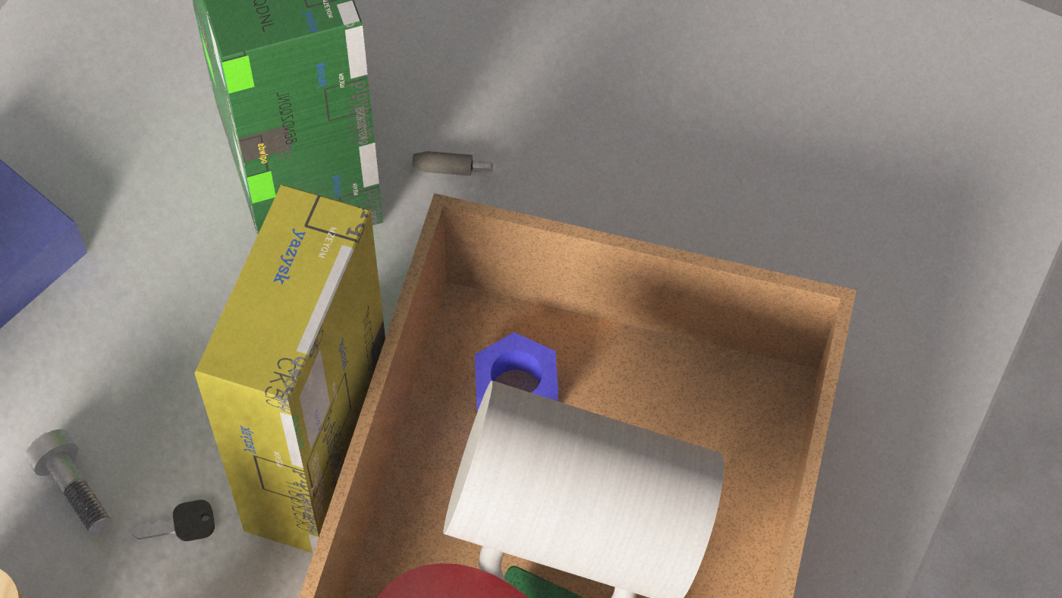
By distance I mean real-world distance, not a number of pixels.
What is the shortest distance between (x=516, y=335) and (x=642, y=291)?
64 millimetres

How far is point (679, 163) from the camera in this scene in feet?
3.31

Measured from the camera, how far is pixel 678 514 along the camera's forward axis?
0.79 meters

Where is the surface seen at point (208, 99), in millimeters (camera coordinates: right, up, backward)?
(-169, 105, -1024)

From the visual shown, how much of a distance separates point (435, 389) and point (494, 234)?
0.274 feet

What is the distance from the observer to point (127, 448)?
3.044 feet

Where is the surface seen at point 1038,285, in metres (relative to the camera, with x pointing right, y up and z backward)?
(0.254, 0.007, -0.976)

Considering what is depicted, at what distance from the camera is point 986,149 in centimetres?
101.5

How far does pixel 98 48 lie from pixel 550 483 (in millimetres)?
404

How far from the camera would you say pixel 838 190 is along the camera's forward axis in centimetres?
100.2

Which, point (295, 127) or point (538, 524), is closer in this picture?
point (538, 524)

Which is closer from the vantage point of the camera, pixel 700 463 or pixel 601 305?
pixel 700 463

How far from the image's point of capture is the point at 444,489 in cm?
91.6

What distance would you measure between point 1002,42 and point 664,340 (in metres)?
0.26

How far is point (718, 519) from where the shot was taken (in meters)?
0.91

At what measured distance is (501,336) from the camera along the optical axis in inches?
37.62

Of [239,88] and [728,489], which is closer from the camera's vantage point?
[239,88]

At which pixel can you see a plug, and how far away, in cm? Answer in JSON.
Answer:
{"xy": [449, 163], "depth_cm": 99.5}
